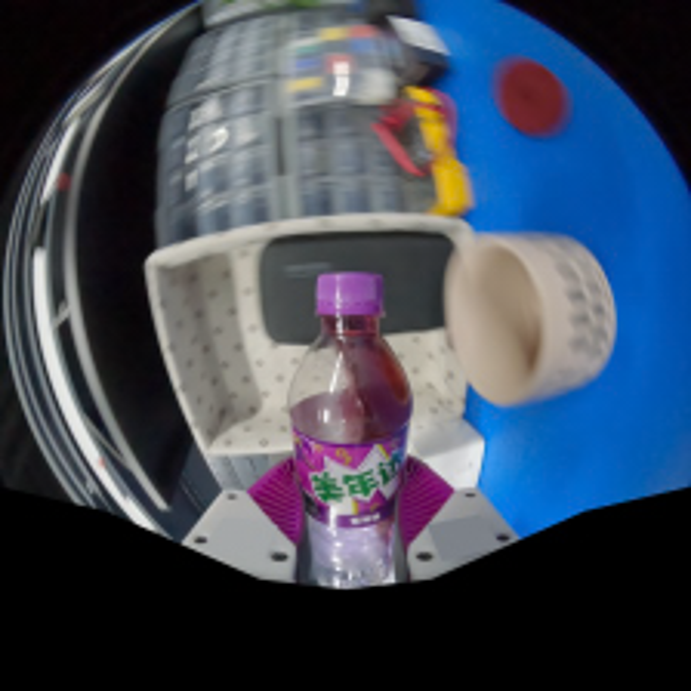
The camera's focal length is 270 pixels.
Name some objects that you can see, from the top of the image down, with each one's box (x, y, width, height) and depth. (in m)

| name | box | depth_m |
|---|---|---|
| gray plastic crate | [157, 83, 124, 161] | 0.272 |
| yellow tool | [404, 86, 71, 130] | 0.223 |
| gray plastic crate | [281, 105, 154, 114] | 0.294 |
| white polka dot basket | [145, 213, 327, 244] | 0.343 |
| beige cup | [444, 234, 173, 173] | 0.175 |

